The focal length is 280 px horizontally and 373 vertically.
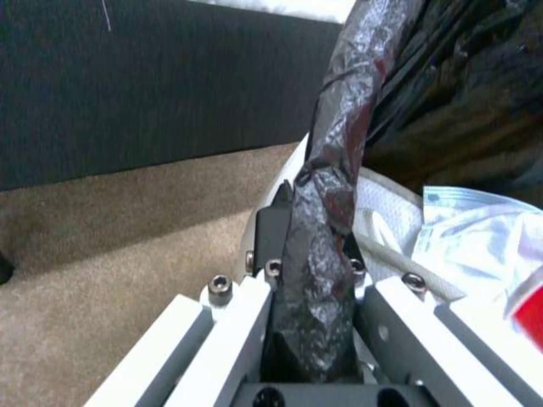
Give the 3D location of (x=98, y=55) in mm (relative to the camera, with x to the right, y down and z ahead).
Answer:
(-121, -77, 195)

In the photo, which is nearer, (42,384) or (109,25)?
(109,25)

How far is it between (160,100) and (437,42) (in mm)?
215

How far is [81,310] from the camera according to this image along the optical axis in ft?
1.249

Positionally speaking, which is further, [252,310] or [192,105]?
[192,105]

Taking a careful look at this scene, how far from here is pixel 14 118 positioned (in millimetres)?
197

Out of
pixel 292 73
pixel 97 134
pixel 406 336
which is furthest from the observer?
pixel 292 73

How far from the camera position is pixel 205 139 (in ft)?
1.015

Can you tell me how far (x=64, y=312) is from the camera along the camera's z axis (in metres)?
0.372

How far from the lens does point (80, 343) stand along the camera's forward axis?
1.202 ft

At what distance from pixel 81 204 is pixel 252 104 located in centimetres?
31.8

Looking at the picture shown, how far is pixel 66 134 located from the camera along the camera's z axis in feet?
0.735

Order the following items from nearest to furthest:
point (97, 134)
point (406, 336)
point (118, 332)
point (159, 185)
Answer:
point (406, 336), point (97, 134), point (118, 332), point (159, 185)

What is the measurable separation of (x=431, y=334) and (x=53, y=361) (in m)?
0.442

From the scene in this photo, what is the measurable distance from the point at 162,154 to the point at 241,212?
0.267 meters

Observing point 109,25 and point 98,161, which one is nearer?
point 109,25

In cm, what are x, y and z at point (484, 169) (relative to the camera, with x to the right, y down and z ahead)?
(15.2, -1.6, 19.3)

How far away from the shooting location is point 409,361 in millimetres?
69

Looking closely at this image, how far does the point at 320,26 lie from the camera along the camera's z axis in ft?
0.894

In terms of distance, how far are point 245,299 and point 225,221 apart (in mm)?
448

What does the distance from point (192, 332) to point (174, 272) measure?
0.405m

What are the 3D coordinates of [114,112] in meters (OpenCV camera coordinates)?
(-0.130, -0.055, 0.231)

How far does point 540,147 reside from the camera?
0.173 metres
